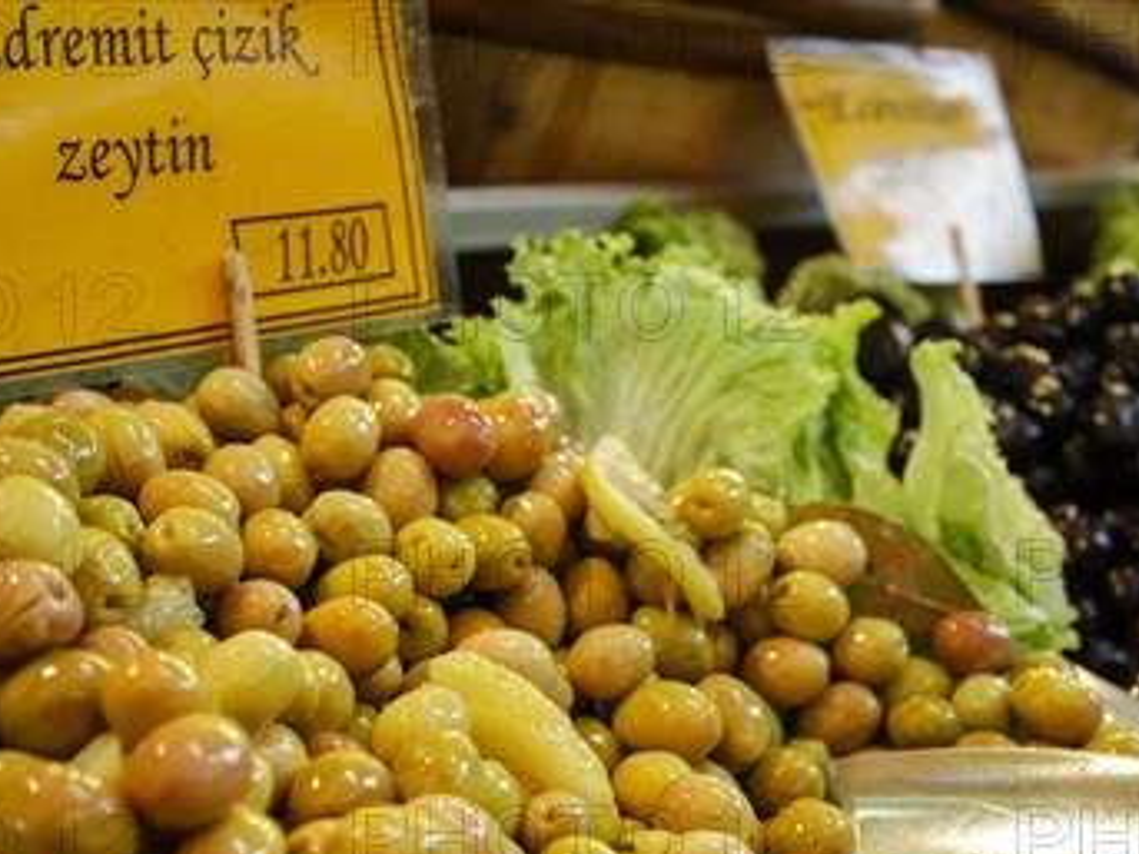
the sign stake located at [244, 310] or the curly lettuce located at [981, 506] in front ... the sign stake
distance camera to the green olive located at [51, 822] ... 325 mm
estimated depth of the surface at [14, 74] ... 423 mm
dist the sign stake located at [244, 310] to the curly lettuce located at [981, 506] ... 183 mm
